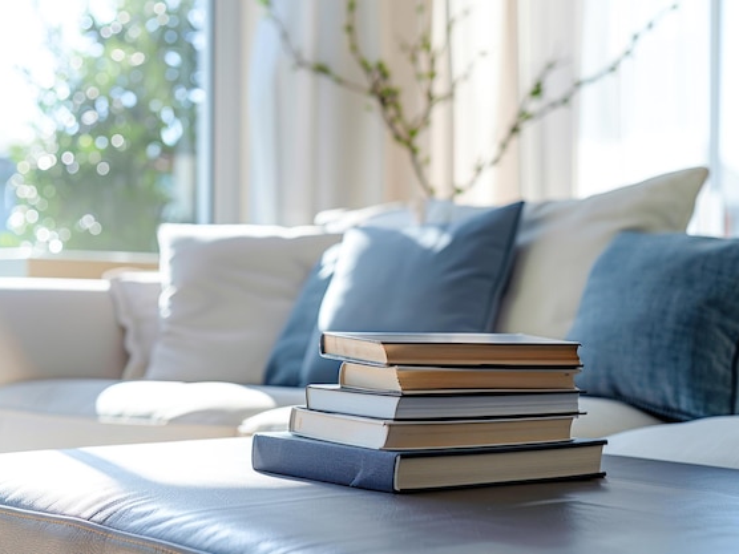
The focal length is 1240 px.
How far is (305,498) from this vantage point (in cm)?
108

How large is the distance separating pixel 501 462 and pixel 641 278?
3.90 ft

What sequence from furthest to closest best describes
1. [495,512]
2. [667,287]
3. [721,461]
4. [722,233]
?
[722,233] → [667,287] → [721,461] → [495,512]

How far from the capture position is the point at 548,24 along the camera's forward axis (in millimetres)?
3931

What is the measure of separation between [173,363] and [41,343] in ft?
1.00

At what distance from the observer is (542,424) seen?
1.23m

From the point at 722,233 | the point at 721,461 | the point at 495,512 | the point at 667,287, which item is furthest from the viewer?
the point at 722,233

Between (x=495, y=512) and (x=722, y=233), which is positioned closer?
(x=495, y=512)

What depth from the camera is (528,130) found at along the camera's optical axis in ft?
13.0

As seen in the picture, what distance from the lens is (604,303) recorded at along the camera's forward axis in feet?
7.64

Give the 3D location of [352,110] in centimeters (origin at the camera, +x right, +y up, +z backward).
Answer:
(-6, 57, -424)

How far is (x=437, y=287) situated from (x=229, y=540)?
164 cm

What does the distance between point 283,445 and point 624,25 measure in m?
2.87

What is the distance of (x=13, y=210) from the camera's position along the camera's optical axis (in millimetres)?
3716

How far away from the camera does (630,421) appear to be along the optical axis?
2.12m

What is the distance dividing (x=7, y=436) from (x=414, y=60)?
6.66 ft

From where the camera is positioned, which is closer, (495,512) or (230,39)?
(495,512)

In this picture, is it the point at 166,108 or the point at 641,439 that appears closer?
the point at 641,439

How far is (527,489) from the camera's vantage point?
3.85ft

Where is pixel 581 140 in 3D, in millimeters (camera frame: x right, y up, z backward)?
(656, 423, -3856)

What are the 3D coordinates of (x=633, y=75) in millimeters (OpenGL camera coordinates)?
(803, 615, -3797)

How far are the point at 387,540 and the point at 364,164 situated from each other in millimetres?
3377

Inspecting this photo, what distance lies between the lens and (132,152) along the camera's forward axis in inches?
159
